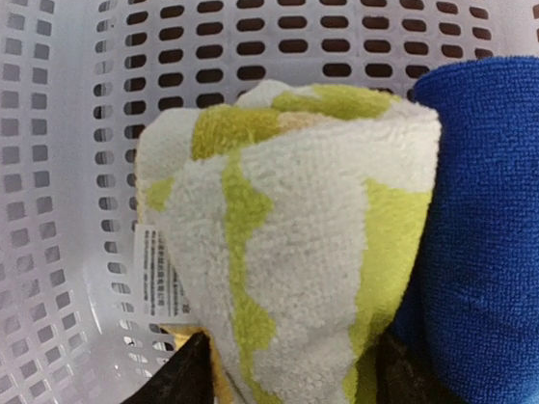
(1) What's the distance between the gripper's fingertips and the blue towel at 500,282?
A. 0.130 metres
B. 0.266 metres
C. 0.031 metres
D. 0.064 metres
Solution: D
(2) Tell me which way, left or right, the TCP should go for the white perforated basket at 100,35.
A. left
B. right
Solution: A
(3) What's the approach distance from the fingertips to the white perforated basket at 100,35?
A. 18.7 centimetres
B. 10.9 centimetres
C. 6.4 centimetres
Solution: C
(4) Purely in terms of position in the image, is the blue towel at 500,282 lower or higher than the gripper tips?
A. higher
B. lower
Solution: A
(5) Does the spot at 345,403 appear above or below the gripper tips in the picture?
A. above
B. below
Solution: B
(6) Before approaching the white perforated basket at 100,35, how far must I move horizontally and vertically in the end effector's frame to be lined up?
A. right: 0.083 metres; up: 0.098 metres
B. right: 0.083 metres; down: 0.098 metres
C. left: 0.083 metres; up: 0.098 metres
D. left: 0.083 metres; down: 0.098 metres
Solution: C
